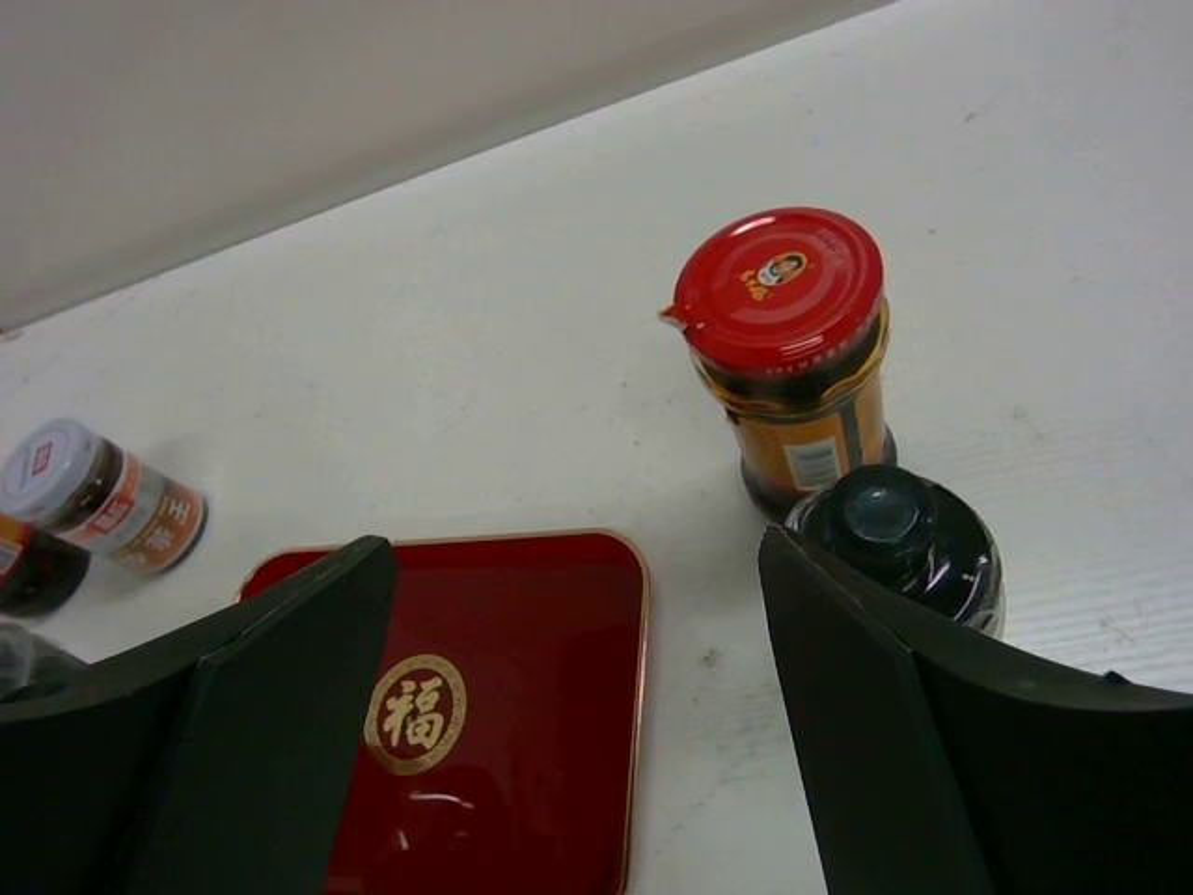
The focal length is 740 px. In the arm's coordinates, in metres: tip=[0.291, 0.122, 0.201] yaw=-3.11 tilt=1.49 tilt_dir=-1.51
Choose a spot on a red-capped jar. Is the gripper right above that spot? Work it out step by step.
Red-capped jar: at (783, 317)
Going straight down, the gripper lands at: (760, 748)
Offset right in the image ≈ 0.048 m
Offset up in the image ≈ 0.091 m
Image right, in the arm's axes = (cos(yaw), sin(yaw)) = (cos(-3.11), sin(-3.11)) = (-1.000, -0.032)
Image up, in the arm's axes = (-sin(yaw), cos(yaw)) = (0.032, -1.000)
Move = offset right · image right + offset up · image up = 0.048 · (-1.000, -0.032) + 0.091 · (0.032, -1.000) = (-0.045, -0.093) m
Target = tip + move = (0.291, 0.122) + (-0.045, -0.093) = (0.246, 0.029) m
Length of the move = √((-0.045)² + (-0.093)²) = 0.103 m
Lined up (within 0.02 m)? 0.103 ≥ 0.02, so no
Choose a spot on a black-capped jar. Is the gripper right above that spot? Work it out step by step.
Black-capped jar: at (895, 532)
Going straight down, the gripper lands at: (760, 748)
Offset right in the image ≈ 0.062 m
Offset up in the image ≈ 0.012 m
Image right, in the arm's axes = (cos(yaw), sin(yaw)) = (cos(-3.11), sin(-3.11)) = (-1.000, -0.032)
Image up, in the arm's axes = (-sin(yaw), cos(yaw)) = (0.032, -1.000)
Move = offset right · image right + offset up · image up = 0.062 · (-1.000, -0.032) + 0.012 · (0.032, -1.000) = (-0.062, -0.014) m
Target = tip + move = (0.291, 0.122) + (-0.062, -0.014) = (0.229, 0.108) m
Length of the move = √((-0.062)² + (-0.014)²) = 0.064 m
Lined up (within 0.02 m)? 0.064 ≥ 0.02, so no
